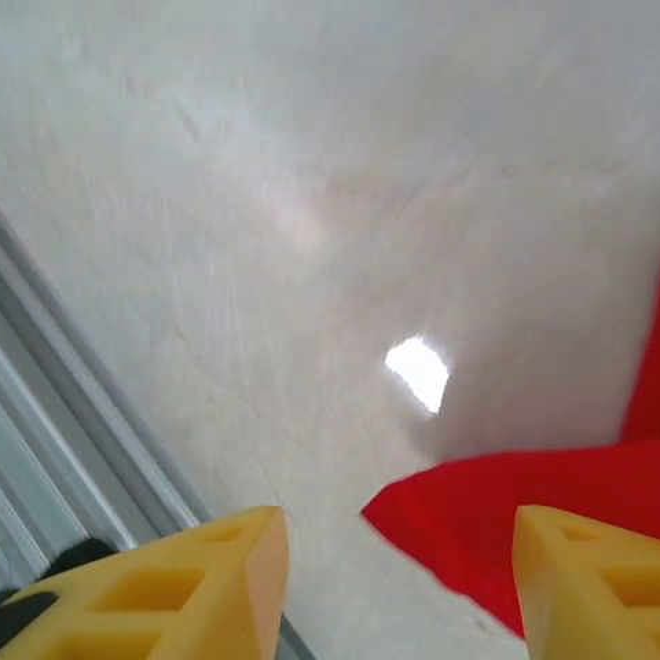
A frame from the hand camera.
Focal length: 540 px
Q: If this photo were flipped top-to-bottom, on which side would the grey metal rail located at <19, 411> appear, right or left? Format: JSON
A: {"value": "left"}
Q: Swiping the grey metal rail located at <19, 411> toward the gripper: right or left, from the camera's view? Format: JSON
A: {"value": "right"}
